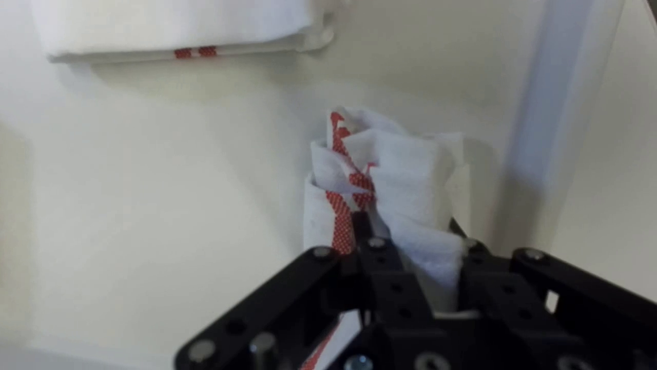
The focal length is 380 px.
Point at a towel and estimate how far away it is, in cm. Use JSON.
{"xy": [99, 31], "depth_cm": 19.6}
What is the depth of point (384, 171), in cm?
15.1
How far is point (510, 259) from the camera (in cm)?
12.4
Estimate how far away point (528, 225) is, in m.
0.21
